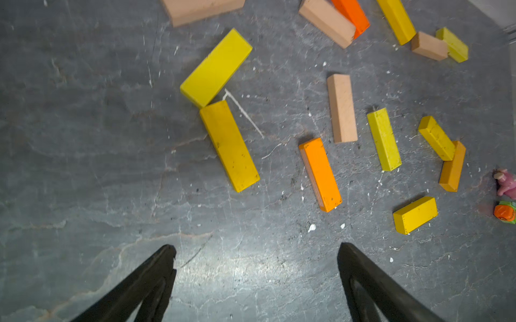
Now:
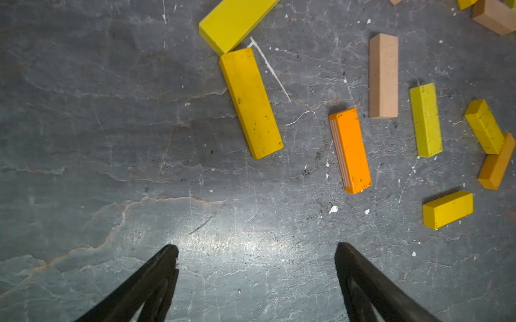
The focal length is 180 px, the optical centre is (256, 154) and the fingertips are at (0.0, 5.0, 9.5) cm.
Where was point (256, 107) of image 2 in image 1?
[233, 148]
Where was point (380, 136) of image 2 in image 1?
[346, 157]
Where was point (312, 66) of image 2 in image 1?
[280, 106]
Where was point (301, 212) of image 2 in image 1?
[283, 234]
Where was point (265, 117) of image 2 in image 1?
[241, 155]
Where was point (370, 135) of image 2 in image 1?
[337, 158]
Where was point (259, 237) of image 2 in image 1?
[245, 262]
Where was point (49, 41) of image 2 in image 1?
[52, 114]
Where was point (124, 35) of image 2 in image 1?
[116, 101]
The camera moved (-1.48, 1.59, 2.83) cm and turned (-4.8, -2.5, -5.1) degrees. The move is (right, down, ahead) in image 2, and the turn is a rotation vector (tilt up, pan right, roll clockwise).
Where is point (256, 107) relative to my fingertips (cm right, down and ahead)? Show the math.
Same point in image 1: (233, 148)
Lens distortion: small, but non-square pixels can throw off triangulation
Estimated depth ≈ 16.4 cm
Right of the camera ≈ 0.0 cm
Down from the camera ≈ -4.0 cm
From the fingertips = (right, down, depth) - fingertips = (0.0, -4.0, 16.4) - (0.0, 5.0, 9.5) = (0.0, -9.0, 6.9) cm
Between the fingers? no
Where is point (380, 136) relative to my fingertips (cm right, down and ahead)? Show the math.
Same point in image 1: (346, 157)
Lens distortion: small
With the camera's turn undone = (346, 157) rotated by (4.8, 2.5, 5.1) degrees = (356, 150)
Parallax in x = 356 - 380 = -24 px
Pixels from centre = 356 - 256 = 100 px
Depth = (focal length · move right - pixels from centre · move ahead) / parallax = (180 · (-1.48) - 100 · 2.83) / (-24) = (-266.4 - 283) / (-24) = -549.4 / (-24) = 22.9 cm
Right of the camera ≈ 15.7 cm
Down from the camera ≈ -2.1 cm
From the fingertips = (right, down, depth) - fingertips = (15.7, -2.1, 22.9) - (0.0, 5.0, 9.5) = (15.7, -7.1, 13.4) cm
Between the fingers? no
